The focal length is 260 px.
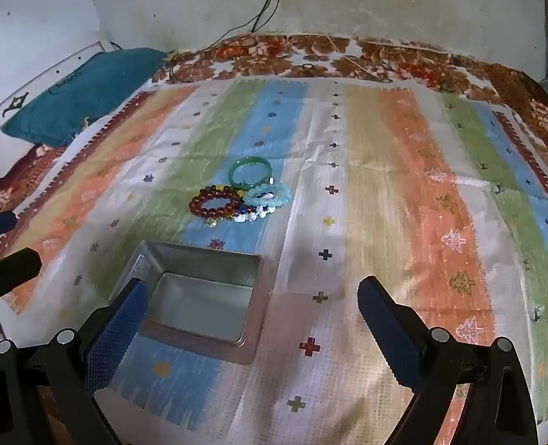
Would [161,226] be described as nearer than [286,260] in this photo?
No

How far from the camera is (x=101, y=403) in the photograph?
0.618ft

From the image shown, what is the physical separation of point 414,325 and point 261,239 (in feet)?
0.895

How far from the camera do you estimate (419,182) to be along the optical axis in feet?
1.247

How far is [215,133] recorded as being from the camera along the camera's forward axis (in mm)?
529

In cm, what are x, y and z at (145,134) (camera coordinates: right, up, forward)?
(-31.6, 21.6, 56.7)

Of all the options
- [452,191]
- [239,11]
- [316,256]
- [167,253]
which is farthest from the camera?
[239,11]

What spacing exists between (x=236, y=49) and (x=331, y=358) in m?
1.042

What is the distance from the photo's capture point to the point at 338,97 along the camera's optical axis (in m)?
0.587

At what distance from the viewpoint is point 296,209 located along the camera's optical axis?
14.42 inches

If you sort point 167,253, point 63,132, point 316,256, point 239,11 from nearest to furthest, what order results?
point 167,253 → point 316,256 → point 63,132 → point 239,11

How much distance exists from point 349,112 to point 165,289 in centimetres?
50.6

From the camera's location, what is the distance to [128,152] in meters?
0.519

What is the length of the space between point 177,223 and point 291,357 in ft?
0.821

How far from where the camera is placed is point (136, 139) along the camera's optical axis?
0.556 m

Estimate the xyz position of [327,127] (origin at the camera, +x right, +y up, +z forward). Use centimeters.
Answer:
(11.1, 19.2, 50.1)

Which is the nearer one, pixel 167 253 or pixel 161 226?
pixel 167 253

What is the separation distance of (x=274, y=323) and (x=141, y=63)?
3.422ft

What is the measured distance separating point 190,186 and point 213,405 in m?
0.338

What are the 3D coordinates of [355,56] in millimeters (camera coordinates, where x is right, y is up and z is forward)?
(285, 555, 732)

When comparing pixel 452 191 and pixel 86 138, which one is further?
pixel 86 138

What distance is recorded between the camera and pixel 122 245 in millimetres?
341

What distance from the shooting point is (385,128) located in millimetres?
487
